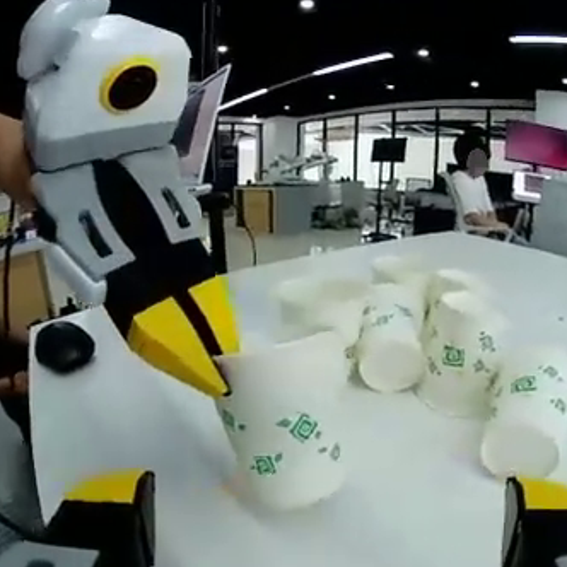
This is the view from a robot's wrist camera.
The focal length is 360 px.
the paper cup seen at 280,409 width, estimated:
5.2 centimeters
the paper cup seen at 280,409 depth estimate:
14.7 centimeters
